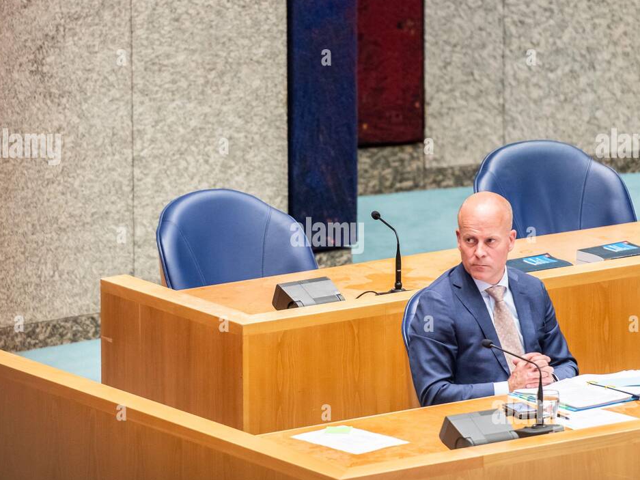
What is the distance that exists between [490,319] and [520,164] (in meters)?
3.54

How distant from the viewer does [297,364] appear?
9.19 meters

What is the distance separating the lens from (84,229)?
44.3ft

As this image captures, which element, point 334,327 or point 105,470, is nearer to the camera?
point 105,470

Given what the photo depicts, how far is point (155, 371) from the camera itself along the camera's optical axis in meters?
9.64

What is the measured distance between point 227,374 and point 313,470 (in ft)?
9.42

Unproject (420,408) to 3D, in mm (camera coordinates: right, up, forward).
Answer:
(275, -461, 8245)

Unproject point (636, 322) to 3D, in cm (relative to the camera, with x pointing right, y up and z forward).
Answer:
(109, -28, 1035)

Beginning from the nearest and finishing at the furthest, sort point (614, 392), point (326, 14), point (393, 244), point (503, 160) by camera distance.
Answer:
point (614, 392), point (503, 160), point (326, 14), point (393, 244)

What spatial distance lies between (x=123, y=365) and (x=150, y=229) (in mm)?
4166

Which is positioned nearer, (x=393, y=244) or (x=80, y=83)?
(x=80, y=83)

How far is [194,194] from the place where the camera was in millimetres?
10691

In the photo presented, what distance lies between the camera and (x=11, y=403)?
7866mm

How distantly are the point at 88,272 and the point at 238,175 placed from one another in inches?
49.9

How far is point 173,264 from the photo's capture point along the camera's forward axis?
1041 centimetres

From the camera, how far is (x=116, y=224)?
45.1 feet

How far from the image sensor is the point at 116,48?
44.4 ft

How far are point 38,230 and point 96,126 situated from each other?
23.3 inches

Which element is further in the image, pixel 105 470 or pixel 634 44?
pixel 634 44

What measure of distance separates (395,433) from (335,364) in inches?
62.6

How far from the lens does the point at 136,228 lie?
13.9 meters

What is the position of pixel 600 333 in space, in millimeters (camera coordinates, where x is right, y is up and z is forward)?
(949, -317, 10222)

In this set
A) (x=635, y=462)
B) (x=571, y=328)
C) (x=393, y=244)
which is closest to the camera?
(x=635, y=462)
